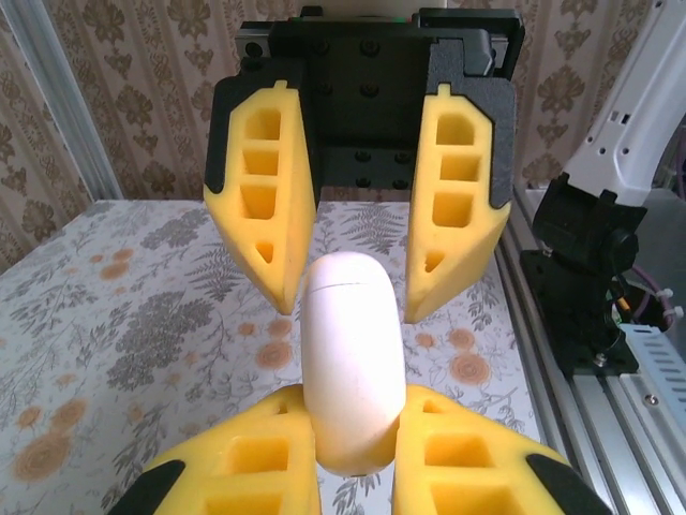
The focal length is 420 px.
[request] Calculate the distance from the spot at x=243, y=195 to the spot at x=478, y=50. (Unit: centimeters)
[reply] 8.2 cm
[request] The spot at x=343, y=271 — depth (centimeters)?
[reply] 8.7 cm
[request] How far off is the spot at x=243, y=195 from whoever took this picture (centimeters)?
[reply] 12.1 cm
[request] What distance separates the spot at x=324, y=437 from the camera (centimeters)?
[reply] 7.4 cm
[request] I'm wondering how far the spot at x=343, y=271 is from the spot at x=324, y=437. (Unit: centimeters)
[reply] 3.2 cm
[request] How far is the spot at x=488, y=60 to the spot at x=403, y=75 (centimeters)?
[reply] 2.8 cm
[request] What's the camera depth reading for the spot at x=314, y=65 (centimeters)?
[reply] 13.9 cm
